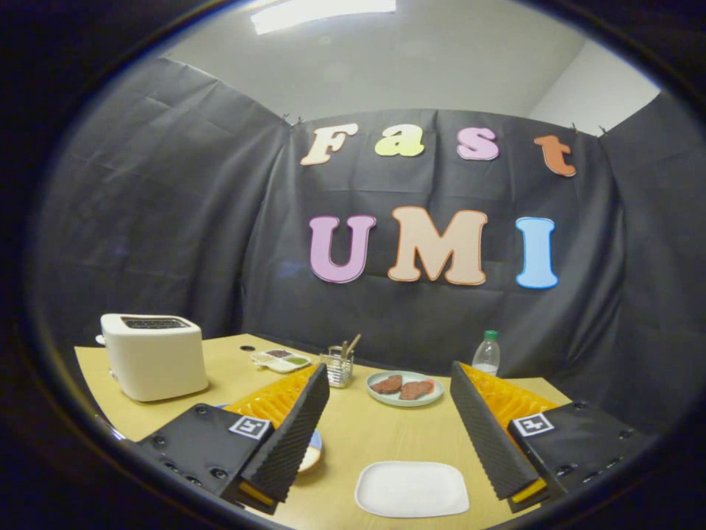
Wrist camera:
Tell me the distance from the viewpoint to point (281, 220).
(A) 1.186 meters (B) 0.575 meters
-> A
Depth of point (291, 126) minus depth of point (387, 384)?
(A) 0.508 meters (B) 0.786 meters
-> B
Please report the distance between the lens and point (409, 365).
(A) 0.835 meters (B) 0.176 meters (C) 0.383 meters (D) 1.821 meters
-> A
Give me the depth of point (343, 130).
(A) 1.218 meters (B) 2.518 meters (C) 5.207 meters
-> A
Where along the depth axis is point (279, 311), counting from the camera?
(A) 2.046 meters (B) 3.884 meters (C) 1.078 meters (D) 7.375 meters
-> C
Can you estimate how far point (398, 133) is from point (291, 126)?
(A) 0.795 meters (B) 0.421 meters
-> A
